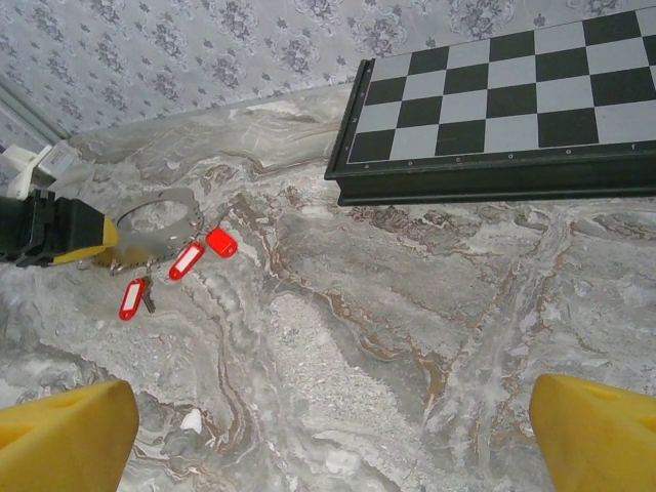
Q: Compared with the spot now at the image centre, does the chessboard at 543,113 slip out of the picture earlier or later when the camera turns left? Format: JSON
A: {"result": "earlier"}
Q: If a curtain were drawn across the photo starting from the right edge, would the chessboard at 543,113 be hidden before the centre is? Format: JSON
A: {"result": "yes"}
